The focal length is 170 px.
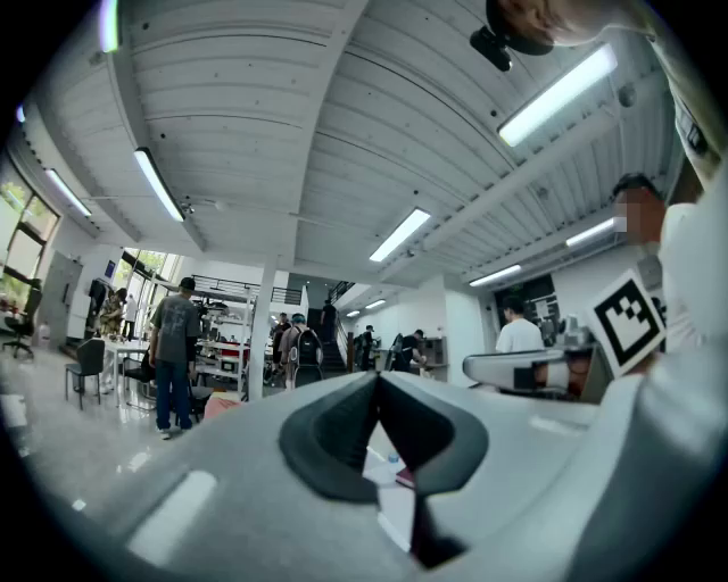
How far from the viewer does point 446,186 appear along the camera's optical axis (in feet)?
5.735

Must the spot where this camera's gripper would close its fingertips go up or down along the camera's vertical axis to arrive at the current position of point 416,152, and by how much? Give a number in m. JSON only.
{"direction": "up", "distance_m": 1.377}

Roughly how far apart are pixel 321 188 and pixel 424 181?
3.881 ft

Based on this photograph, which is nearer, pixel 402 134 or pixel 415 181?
pixel 402 134

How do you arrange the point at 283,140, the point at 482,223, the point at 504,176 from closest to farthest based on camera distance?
the point at 283,140
the point at 504,176
the point at 482,223

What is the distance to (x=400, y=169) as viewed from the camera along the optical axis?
5.161 feet

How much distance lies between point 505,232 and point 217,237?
5114 millimetres

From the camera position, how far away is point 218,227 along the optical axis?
221.9cm

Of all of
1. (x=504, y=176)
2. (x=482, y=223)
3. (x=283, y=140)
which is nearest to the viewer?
(x=283, y=140)

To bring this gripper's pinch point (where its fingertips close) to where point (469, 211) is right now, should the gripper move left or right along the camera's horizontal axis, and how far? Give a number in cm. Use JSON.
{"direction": "right", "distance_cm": 130.0}

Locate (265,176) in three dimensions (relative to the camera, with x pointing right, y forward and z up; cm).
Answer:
(-115.2, 152.4, 124.7)

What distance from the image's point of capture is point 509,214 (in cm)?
203.6

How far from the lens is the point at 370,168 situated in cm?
156.9

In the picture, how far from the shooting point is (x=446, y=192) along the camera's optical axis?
1829 millimetres

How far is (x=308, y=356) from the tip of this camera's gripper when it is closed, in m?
1.978

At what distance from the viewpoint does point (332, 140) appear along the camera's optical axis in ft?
4.086

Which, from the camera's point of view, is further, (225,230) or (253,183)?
(225,230)

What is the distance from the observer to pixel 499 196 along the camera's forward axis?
62.14 inches

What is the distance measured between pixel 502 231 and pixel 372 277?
9.450 ft

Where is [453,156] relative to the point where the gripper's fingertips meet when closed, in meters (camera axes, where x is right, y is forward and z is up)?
(0.821, 1.249, 1.384)

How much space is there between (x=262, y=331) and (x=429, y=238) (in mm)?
3332

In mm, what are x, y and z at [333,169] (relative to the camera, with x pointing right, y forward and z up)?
(-377, 1559, 1248)

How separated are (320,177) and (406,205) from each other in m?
1.111

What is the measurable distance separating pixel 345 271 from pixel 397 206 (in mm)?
2131

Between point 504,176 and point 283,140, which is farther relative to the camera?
point 504,176

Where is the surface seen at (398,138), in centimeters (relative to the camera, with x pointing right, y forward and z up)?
(25.7, 123.8, 136.4)

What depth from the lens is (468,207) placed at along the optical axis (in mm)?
1976
